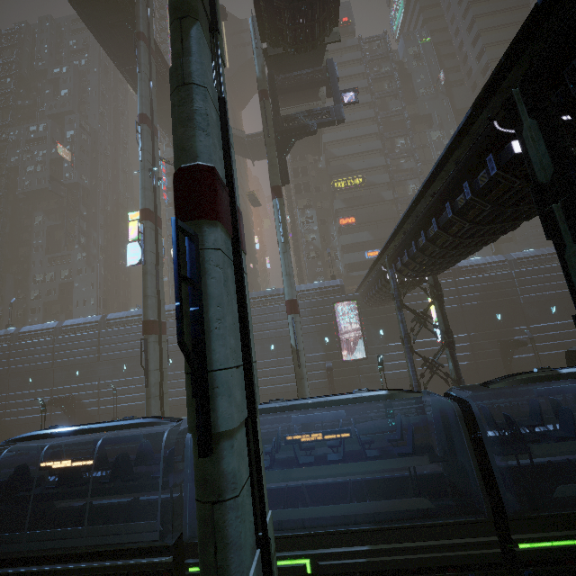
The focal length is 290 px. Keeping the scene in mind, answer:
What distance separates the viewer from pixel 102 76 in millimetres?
63438

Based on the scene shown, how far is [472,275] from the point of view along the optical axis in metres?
32.0

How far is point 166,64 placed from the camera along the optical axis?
114 ft

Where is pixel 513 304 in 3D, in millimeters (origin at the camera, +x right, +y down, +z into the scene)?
(23937, 1768, 30578)

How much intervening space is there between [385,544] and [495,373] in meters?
29.4

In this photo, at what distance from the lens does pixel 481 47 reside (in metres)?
46.6

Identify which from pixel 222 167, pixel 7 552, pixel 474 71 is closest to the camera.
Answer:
pixel 222 167

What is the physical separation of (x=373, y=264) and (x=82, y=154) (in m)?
62.5

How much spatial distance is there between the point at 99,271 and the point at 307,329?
43539 mm

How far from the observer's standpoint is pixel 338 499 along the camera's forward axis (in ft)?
32.2

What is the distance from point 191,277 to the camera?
180 inches

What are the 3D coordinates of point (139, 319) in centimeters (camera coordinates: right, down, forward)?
(-1842, 384, 3562)

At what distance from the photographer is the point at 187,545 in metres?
7.74

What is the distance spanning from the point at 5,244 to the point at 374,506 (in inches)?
2908

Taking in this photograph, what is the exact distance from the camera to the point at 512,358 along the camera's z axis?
93.5 ft

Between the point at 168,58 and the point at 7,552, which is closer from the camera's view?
the point at 7,552

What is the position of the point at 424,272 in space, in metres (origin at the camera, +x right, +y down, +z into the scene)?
(7.84, -0.91, 16.56)

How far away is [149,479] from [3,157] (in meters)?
77.4

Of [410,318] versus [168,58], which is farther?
[168,58]

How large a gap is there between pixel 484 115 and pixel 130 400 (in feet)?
127

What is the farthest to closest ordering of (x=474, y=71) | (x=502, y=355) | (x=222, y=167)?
1. (x=474, y=71)
2. (x=502, y=355)
3. (x=222, y=167)

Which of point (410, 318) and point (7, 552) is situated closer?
point (7, 552)

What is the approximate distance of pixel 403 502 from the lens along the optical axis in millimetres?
7570
